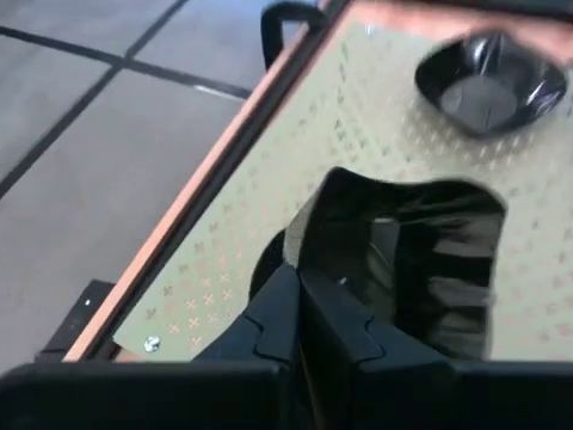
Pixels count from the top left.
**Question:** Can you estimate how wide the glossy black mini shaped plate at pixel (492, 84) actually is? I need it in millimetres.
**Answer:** 76

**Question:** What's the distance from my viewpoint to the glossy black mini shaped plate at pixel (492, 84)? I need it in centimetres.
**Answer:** 25.7

